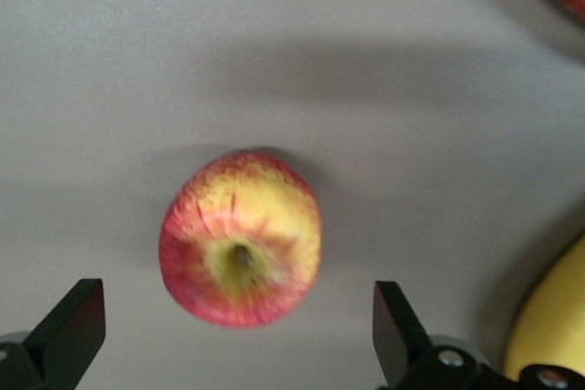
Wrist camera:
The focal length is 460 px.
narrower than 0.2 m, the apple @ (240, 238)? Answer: yes
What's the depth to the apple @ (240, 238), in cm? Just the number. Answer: 18.4
